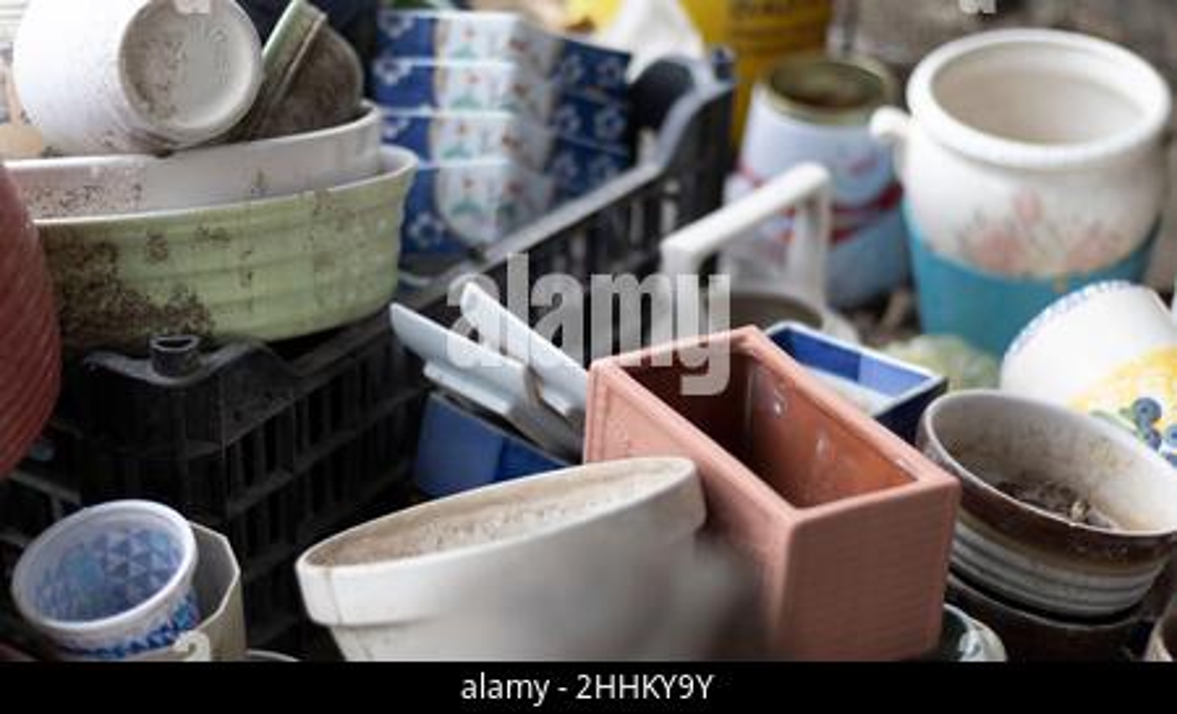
Prompt: Looking at this photo, what's the depth of the white ceramic planter near [500, 563]? In cm, please. Roughly is fine.
Response: around 123 centimeters

Prompt: How do the stacked ceramic bowl near [495, 121] and the pink planter box compare, which is closer to the camera?
Response: the pink planter box

Prompt: In the actual world, the blue floral ceramic bowl near [500, 98] is how far from the stacked ceramic bowl near [495, 121]? In cm, please. Roughly is fine.
Response: around 2 centimeters

Prompt: What distance separates the green glazed bowl near [231, 265] from the pink planter box near [793, 493]? In cm, please. Roughly is fine.
Response: around 37 centimeters

Prompt: Distance from the spot at [595, 294] to the white ceramic planter near [500, 563]? In cm, please. Roughly is fine.
Response: around 55 centimeters

